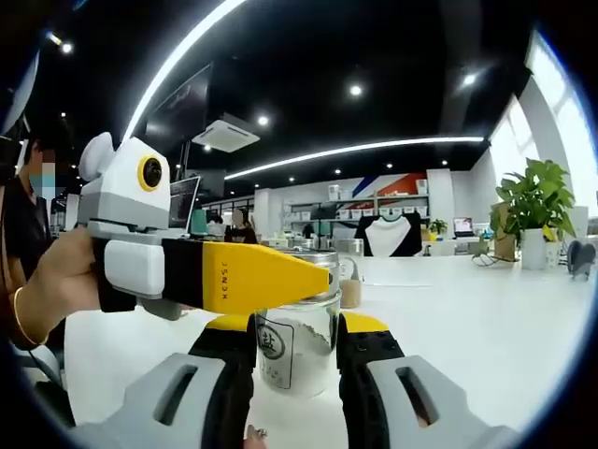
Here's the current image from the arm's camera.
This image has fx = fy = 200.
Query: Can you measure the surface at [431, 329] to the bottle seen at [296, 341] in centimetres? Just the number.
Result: 23.6
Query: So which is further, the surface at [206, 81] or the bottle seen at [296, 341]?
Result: surface at [206, 81]
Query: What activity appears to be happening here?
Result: Handling a jar with grippers
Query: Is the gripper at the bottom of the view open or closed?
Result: Partly open, around a jar
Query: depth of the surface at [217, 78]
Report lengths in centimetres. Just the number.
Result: 201.9
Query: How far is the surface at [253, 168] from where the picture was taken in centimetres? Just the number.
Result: 487.1
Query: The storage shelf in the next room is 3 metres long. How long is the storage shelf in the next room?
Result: The storage shelf in the next room is 3 metres long.
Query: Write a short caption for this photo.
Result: Grippers at work in a bright office
